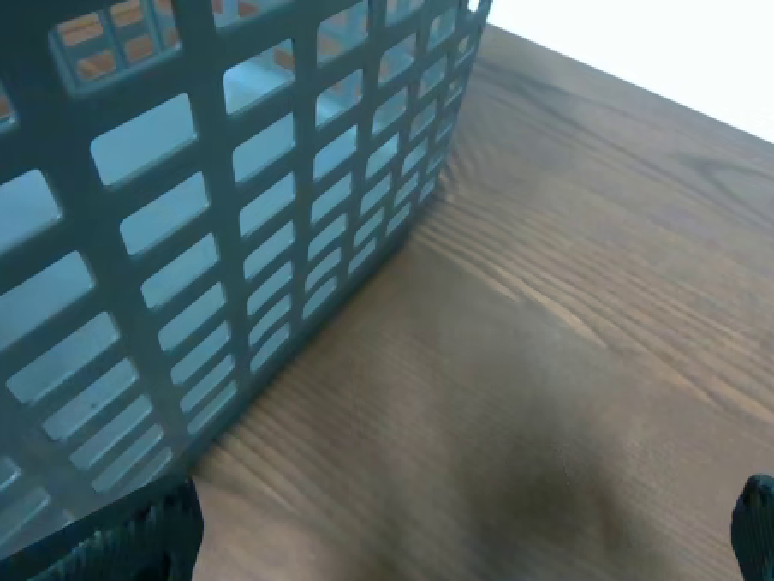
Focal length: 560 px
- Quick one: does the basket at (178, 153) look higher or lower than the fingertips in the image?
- higher
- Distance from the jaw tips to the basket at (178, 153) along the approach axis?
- approximately 6 centimetres
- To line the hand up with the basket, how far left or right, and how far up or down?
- 7 centimetres left / 5 centimetres up
